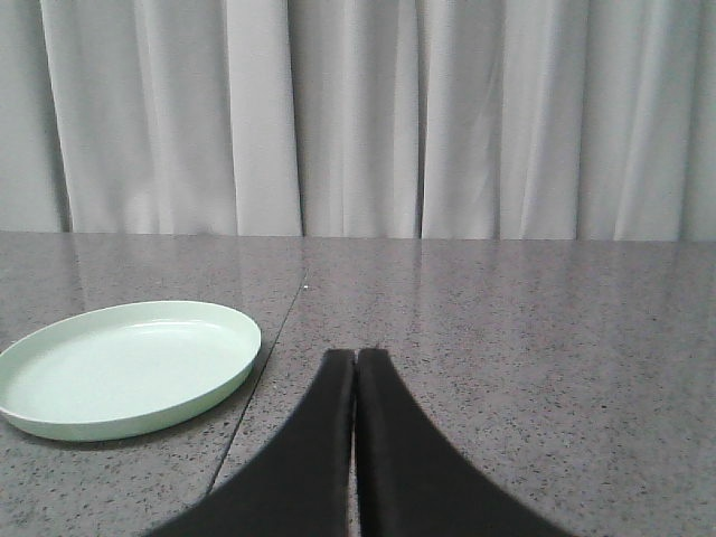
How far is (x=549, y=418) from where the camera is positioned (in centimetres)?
34.7

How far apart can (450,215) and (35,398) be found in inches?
21.81

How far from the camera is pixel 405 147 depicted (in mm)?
767

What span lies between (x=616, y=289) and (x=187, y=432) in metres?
0.445

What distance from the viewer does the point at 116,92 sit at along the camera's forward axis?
0.765 meters

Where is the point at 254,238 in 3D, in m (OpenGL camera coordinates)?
(-0.146, 0.015, -0.787)

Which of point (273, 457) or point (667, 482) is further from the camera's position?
point (667, 482)

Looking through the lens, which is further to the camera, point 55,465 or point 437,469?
point 55,465

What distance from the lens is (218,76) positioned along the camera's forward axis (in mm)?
751

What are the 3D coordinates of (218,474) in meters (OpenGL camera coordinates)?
(-0.078, -0.126, -0.311)

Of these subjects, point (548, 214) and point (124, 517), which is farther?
point (548, 214)

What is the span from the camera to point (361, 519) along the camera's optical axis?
101 millimetres

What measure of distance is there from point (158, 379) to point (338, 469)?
371 mm

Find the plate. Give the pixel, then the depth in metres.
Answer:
(126,367), 0.427 metres

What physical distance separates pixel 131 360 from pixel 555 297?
394 mm

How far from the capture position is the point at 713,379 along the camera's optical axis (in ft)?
1.289

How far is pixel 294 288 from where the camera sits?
58.8 centimetres

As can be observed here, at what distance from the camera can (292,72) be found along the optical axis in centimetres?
75.4
